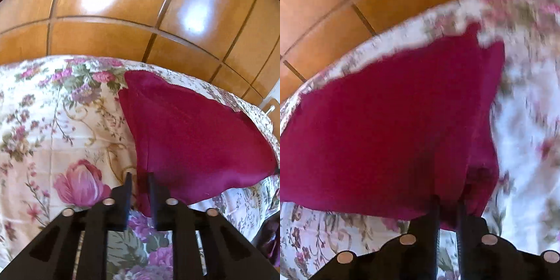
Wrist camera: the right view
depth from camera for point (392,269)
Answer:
60mm
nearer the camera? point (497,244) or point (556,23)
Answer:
point (497,244)
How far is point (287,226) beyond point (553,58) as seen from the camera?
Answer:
75mm
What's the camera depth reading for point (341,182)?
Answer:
196mm
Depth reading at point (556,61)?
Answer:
183mm
